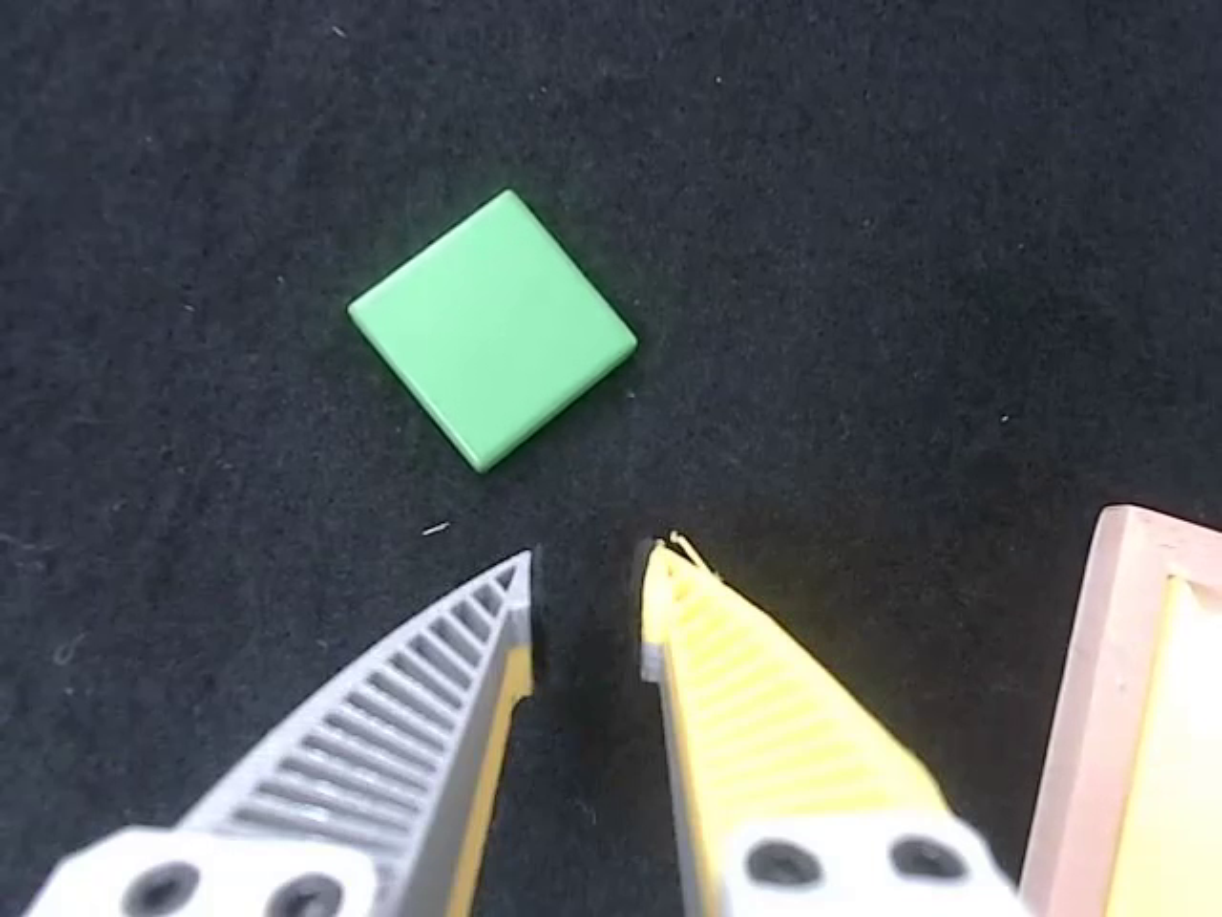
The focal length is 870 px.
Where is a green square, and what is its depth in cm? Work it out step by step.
Position in the image: (493, 325)
Endpoints: (428, 246), (561, 411)
Apparent size = √((561 - 428)² + (411 - 246)²) = 212 px
Real size ≈ 3.4 cm
Distance = focal length × real size / apparent size = 870 × 3.4 / 212 = 14.0 cm
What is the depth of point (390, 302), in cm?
13.9
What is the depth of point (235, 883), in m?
0.069
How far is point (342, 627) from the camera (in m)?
0.140
